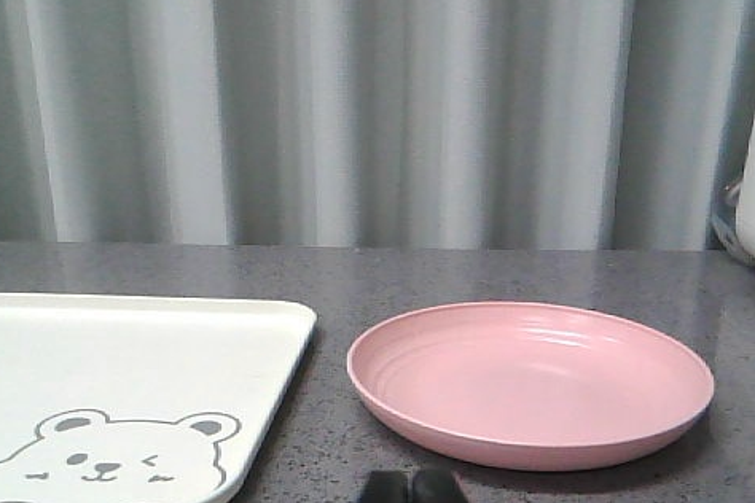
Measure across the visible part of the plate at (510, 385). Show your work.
Physical span ~ 18.5 cm
Opposite edges: (351, 379), (713, 394)
Span in the image = sqrt((713 - 351)**2 + (394 - 379)**2) = 362 px
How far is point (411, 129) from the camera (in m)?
0.754
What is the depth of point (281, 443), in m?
0.400
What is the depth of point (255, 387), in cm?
44.9
